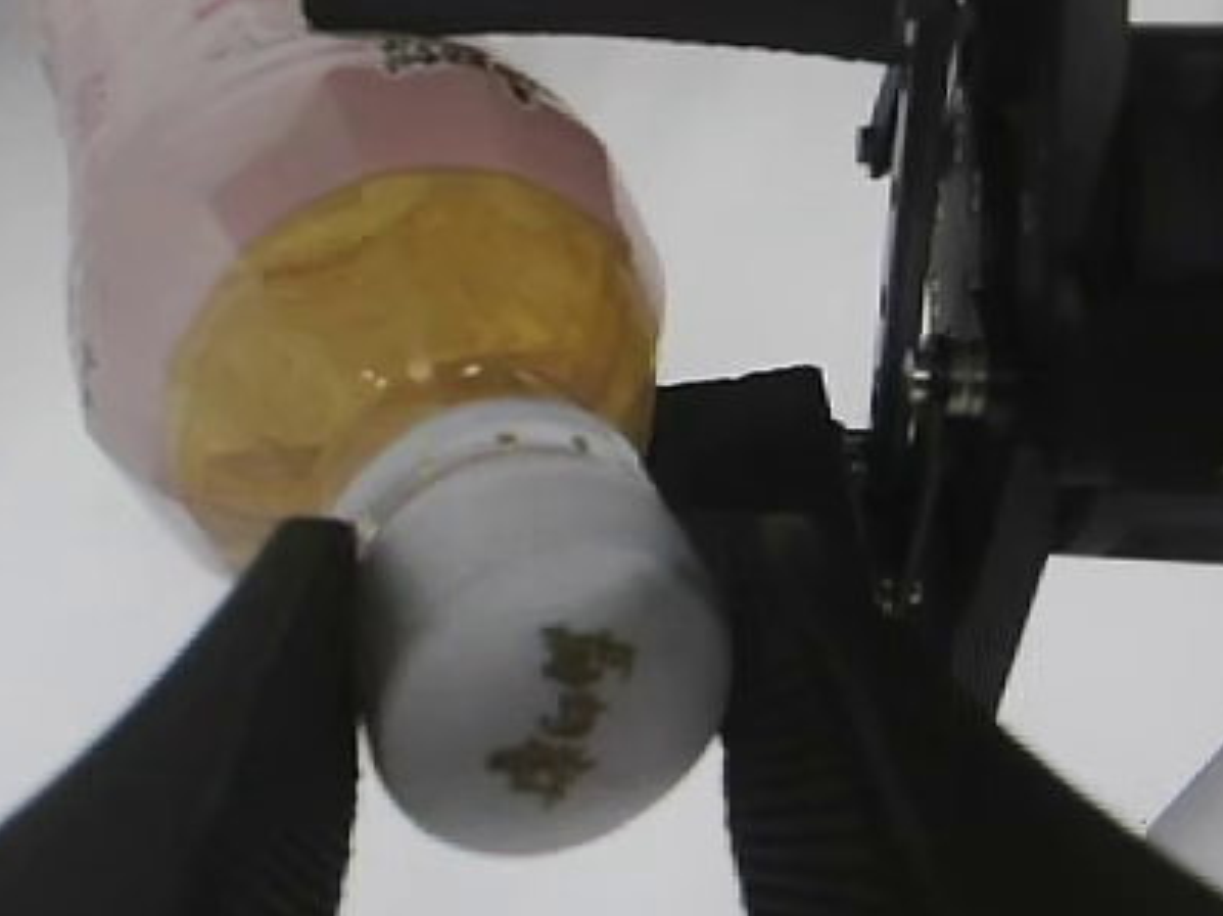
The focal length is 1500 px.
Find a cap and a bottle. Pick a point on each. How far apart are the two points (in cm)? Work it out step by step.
Cap: pixel (541, 611), depth ≈ 10.7 cm
Bottle: pixel (363, 274), depth ≈ 15.3 cm
Difference across the image ≈ 3.2 cm
Depth difference = 15.3 - 10.7 = 4.6 cm
Straight-line distance = √(difference across the image² + depth difference²) = √(3.2² + 4.6²) = 5.6 cm
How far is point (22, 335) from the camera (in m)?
0.36
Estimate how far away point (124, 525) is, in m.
0.40
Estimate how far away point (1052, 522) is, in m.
0.18
